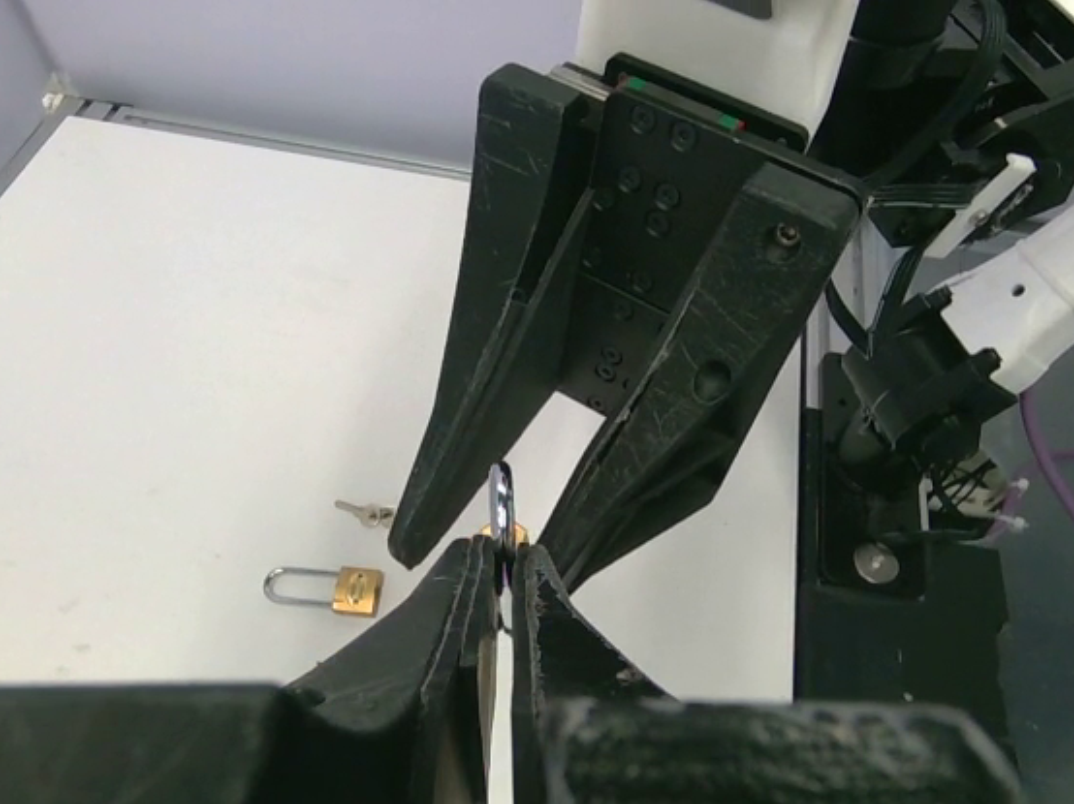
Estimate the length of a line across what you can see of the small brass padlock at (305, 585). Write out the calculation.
True size ≈ 7.8 cm
Edges: (264, 581), (380, 594)
Apparent size = √((380 - 264)² + (594 - 581)²) = 117 px
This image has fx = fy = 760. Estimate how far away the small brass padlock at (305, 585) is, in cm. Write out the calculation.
Depth = focal length · true size / apparent size = 760 · 7.8 / 117 = 50.7 cm
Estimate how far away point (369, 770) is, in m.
0.05
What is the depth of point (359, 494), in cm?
52.8
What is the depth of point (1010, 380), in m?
0.41
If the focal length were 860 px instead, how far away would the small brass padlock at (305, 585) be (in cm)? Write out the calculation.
Depth = focal length · true size / apparent size = 860 · 7.8 / 117 = 57.3 cm
